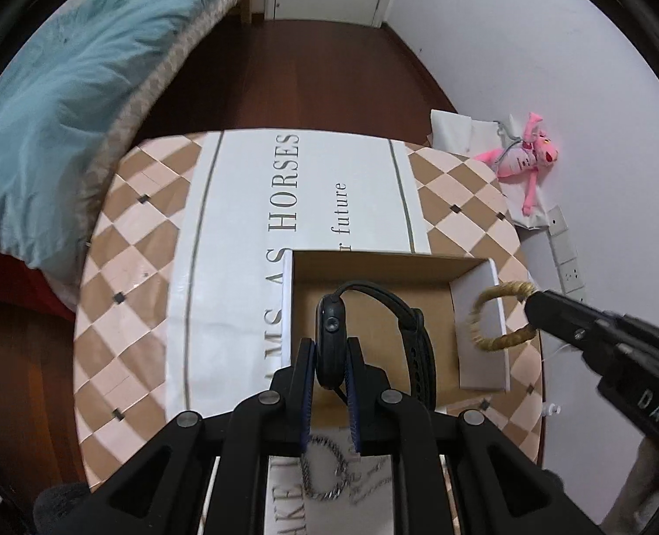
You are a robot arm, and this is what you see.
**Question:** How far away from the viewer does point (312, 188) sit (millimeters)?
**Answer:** 289 mm

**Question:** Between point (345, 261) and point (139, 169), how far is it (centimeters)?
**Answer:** 29.5 cm

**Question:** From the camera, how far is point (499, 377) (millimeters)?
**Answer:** 180 mm

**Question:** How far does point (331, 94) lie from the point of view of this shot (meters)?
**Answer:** 1.042 m

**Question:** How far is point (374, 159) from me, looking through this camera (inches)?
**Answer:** 12.6 in

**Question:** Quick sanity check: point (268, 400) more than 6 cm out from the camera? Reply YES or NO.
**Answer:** YES

